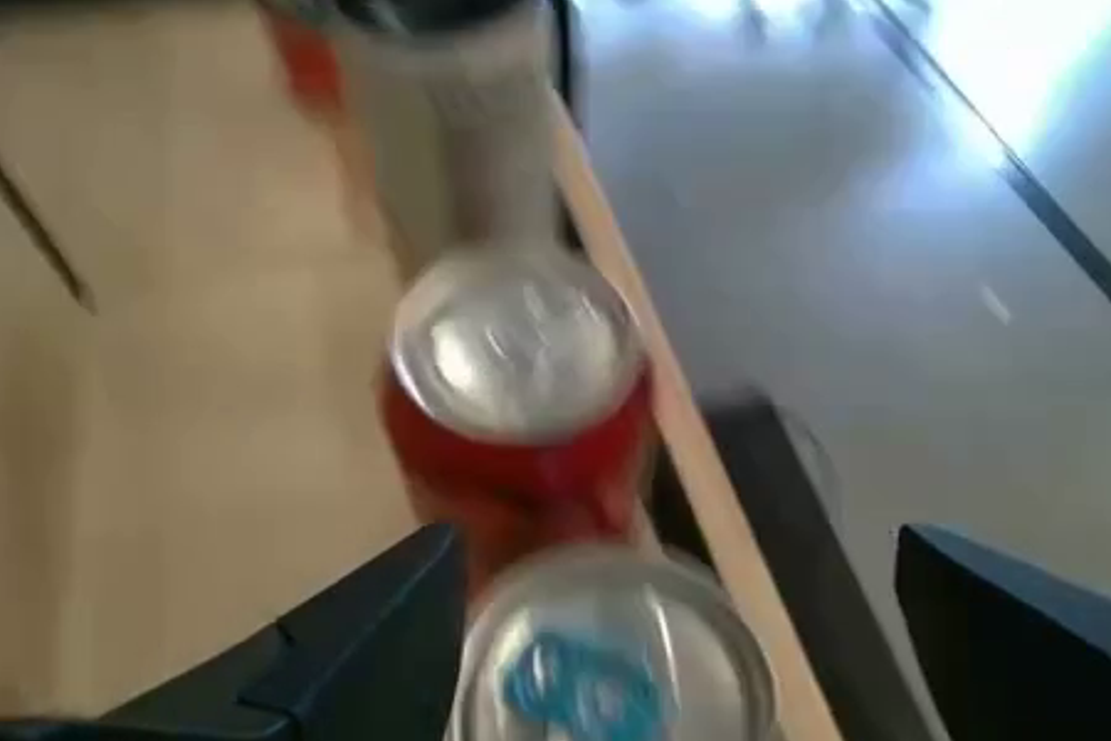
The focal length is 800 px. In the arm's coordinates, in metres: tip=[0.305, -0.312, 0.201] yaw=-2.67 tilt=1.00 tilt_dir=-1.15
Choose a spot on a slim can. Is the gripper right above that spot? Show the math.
Slim can: at (615, 739)
Spot straight below the gripper: (675, 636)
Gap right in the image: about -0.010 m
Gap up in the image: about -0.016 m
Image right, in the arm's axes = (cos(yaw), sin(yaw)) = (cos(-2.67), sin(-2.67)) = (-0.891, -0.454)
Image up, in the arm's axes = (-sin(yaw), cos(yaw)) = (0.454, -0.891)
Move = gap right * image right + gap up * image up = -0.010 * (-0.891, -0.454) + (-0.016) * (0.454, -0.891) = (0.002, 0.019) m
Goal = tip + move = (0.305, -0.312) + (0.002, 0.019) = (0.307, -0.293) m
Length of the move = sqrt(0.002^2 + 0.019^2) = 0.019 m
Lined up (within 0.02 m)? 0.019 < 0.02, so yes
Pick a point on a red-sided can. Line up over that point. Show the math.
Red-sided can: at (517, 389)
Spot straight below the gripper: (675, 636)
Gap right in the image: about -0.031 m
Gap up in the image: about 0.057 m
Image right, in the arm's axes = (cos(yaw), sin(yaw)) = (cos(-2.67), sin(-2.67)) = (-0.891, -0.454)
Image up, in the arm's axes = (-sin(yaw), cos(yaw)) = (0.454, -0.891)
Move = gap right * image right + gap up * image up = -0.031 * (-0.891, -0.454) + 0.057 * (0.454, -0.891) = (0.053, -0.037) m
Goal = tip + move = (0.305, -0.312) + (0.053, -0.037) = (0.358, -0.349) m
Length of the move = sqrt(0.053^2 + (-0.037)^2) = 0.065 m
Lined up to begin with (within 0.02 m)? 0.065 >= 0.02, so no
